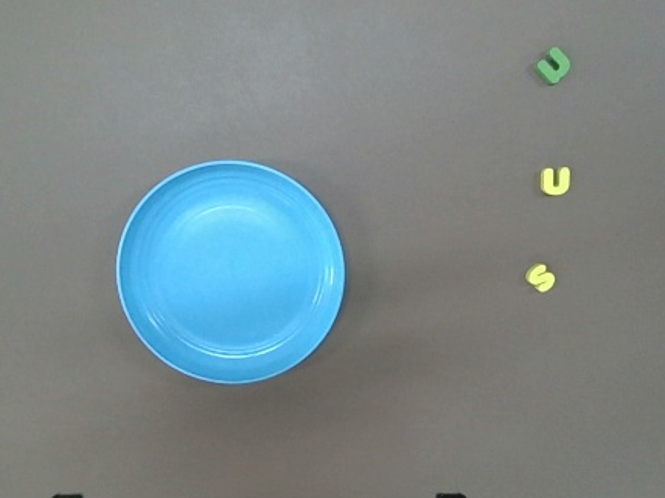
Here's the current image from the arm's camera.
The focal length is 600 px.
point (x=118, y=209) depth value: 20.4 inches
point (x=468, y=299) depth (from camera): 21.9 inches
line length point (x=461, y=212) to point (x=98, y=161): 12.8 inches
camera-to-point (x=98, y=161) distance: 20.2 inches
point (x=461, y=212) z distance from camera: 21.5 inches
